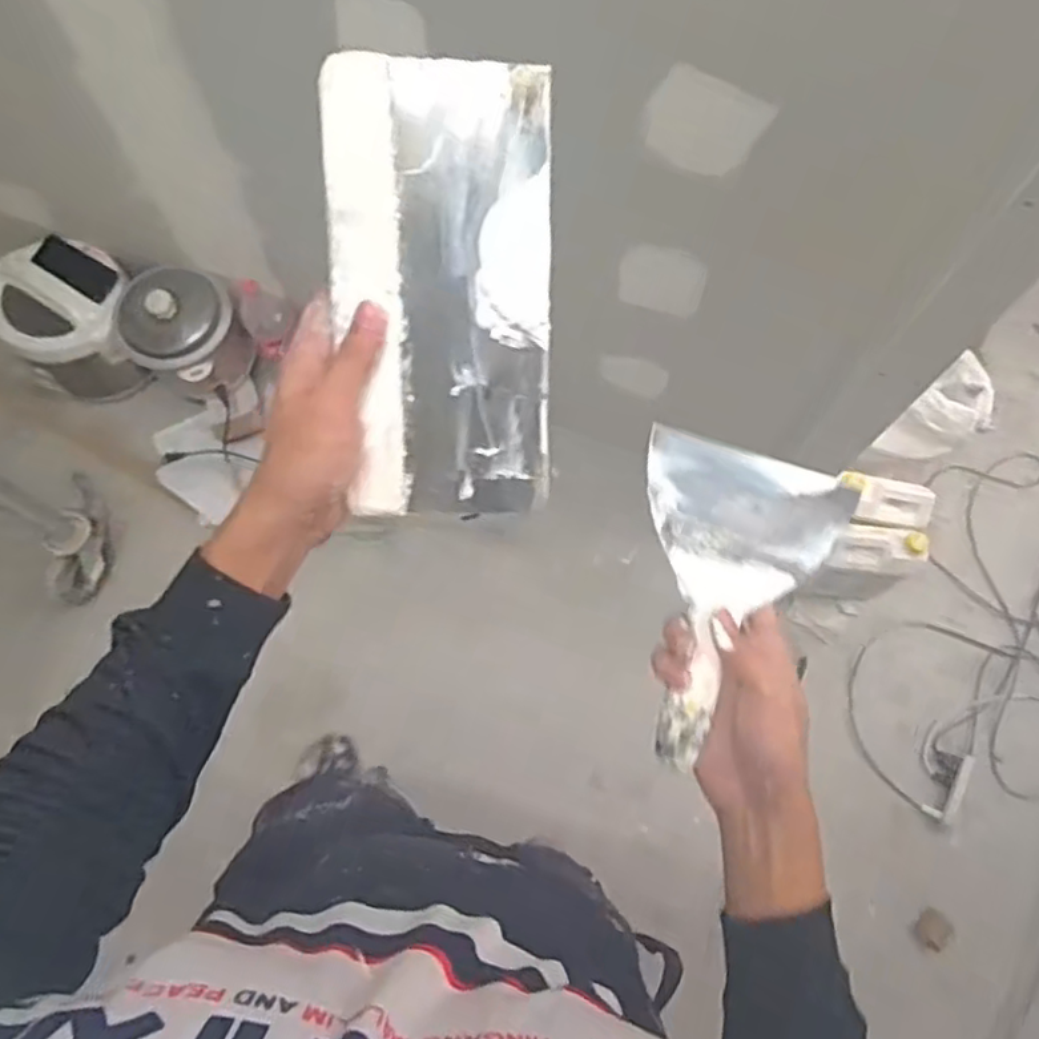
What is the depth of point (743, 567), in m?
0.508
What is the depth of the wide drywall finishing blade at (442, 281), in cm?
45.0
